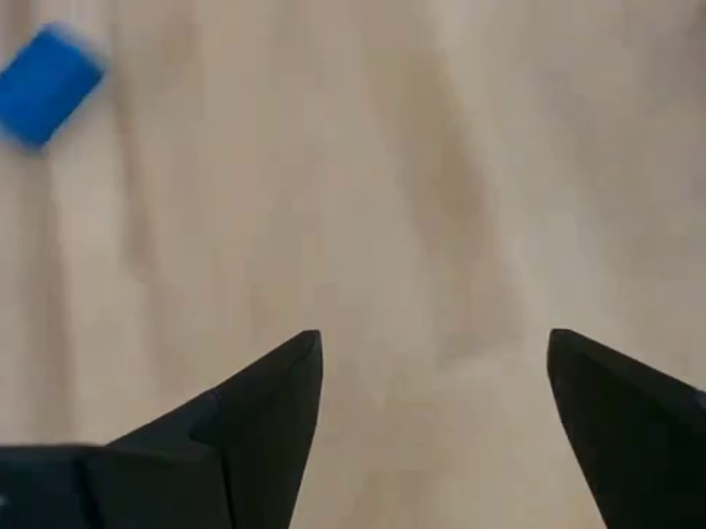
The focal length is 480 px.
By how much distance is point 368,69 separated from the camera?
283 millimetres

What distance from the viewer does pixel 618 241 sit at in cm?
24.8

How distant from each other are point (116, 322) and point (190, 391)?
0.05 metres

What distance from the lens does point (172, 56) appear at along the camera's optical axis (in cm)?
29.4

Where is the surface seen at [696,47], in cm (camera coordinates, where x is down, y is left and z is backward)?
(-13.1, -20.6, -27.1)

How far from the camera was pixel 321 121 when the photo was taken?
0.28 metres

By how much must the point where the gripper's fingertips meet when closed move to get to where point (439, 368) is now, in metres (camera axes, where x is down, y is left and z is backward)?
(0.033, -0.025, -0.133)

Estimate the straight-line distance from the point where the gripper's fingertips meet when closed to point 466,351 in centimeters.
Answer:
14.2

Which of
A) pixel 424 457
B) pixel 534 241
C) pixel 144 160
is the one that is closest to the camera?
pixel 424 457

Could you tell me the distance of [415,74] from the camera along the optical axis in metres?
0.28

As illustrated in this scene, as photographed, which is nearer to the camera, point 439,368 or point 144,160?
point 439,368

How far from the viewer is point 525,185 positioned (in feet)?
0.85

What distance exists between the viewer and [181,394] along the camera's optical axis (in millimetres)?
247

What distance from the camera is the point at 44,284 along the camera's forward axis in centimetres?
26.6

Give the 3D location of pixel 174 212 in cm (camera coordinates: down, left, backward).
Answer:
(-2.9, 9.8, -27.1)

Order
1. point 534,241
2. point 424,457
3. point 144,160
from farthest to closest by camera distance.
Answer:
point 144,160 → point 534,241 → point 424,457

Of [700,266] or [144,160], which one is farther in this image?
[144,160]

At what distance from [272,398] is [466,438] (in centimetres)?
18.3

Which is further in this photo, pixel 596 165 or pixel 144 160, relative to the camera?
pixel 144 160

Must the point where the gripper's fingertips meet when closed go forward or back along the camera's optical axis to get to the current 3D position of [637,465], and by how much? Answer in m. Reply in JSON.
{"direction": "back", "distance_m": 0.037}

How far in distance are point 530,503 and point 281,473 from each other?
0.19 meters

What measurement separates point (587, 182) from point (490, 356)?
0.367 ft

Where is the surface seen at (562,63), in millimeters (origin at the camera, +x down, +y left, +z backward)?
(-119, -125, -275)

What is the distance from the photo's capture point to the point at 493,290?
0.812ft

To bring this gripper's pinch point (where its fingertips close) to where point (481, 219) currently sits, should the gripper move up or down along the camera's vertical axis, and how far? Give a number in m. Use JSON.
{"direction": "up", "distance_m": 0.044}

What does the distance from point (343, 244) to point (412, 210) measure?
4.2cm

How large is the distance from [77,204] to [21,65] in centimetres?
8.0
